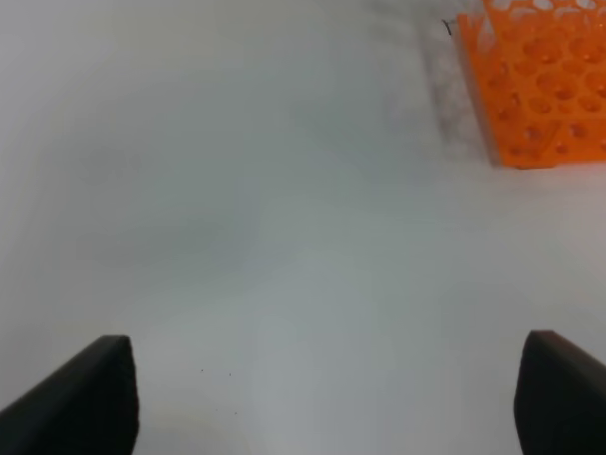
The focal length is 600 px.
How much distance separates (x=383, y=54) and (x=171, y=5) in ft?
0.628

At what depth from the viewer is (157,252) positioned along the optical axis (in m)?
0.411

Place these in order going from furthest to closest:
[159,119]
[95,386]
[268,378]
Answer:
[159,119]
[268,378]
[95,386]

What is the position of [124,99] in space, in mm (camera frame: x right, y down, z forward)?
(-140, -100, 480)

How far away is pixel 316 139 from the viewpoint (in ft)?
1.521

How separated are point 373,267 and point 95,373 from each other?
317 mm

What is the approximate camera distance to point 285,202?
43.4 cm

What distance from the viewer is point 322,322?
1.275 feet

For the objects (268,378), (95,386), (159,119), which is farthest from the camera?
(159,119)

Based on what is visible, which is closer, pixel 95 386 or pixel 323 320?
pixel 95 386

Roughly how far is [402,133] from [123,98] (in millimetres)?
220

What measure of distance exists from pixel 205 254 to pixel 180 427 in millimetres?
113

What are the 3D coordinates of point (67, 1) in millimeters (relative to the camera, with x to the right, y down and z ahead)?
(-205, -197, 537)

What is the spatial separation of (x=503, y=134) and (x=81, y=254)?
30.8cm

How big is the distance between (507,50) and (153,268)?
28.4cm

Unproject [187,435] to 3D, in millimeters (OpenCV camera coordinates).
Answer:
(-66, 119, 350)

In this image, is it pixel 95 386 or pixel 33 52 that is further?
pixel 33 52

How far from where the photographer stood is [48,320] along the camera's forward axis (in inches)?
15.13

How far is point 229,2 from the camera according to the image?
540 millimetres

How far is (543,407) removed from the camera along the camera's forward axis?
11.1cm

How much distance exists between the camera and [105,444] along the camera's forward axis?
4.22 inches

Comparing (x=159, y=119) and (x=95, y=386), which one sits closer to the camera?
(x=95, y=386)

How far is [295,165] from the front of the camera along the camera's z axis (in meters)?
0.450
